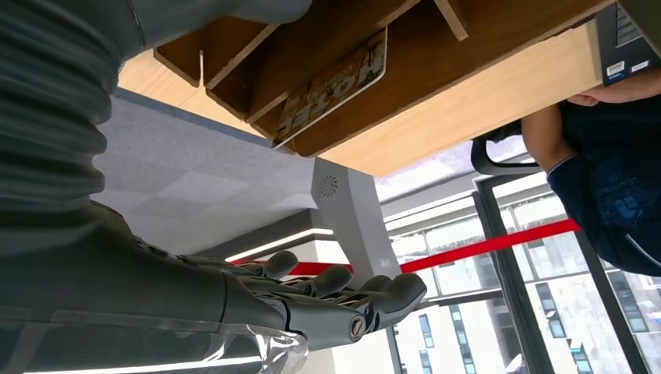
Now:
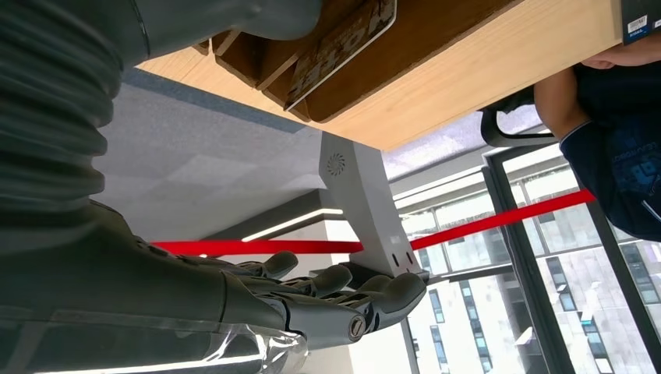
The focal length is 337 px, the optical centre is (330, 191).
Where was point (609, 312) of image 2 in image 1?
[598, 339]
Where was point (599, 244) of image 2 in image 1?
[587, 271]
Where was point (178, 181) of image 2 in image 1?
[169, 196]
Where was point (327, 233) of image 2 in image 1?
[317, 253]
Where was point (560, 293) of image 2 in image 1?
[549, 319]
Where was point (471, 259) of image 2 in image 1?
[461, 283]
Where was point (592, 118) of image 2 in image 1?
[577, 152]
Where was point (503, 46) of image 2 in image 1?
[491, 83]
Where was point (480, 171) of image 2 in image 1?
[470, 196]
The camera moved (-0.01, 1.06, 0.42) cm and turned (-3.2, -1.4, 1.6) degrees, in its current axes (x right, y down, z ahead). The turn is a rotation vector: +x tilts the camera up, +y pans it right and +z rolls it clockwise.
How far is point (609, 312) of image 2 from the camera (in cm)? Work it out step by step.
In image 1: (598, 339)
Lens distortion: small
Without the rotation = (598, 339) rotated by (3.2, 1.4, -1.6) degrees = (609, 312)
Disparity in x = 609 − 609 = 0 px, too small to triangulate
Depth ≈ 341.3 cm
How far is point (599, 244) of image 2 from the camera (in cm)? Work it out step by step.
In image 1: (587, 271)
Lens distortion: small
Without the rotation = (587, 271) rotated by (3.2, 1.4, -1.6) degrees = (599, 245)
Disparity in y = 245 − 244 = 1 px, too small to triangulate
Depth ≈ 349.5 cm
